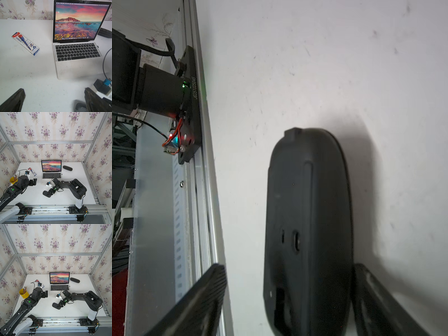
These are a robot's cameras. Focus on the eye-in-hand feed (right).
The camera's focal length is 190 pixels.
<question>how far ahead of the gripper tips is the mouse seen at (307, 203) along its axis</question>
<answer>Approx. 0.007 meters.</answer>
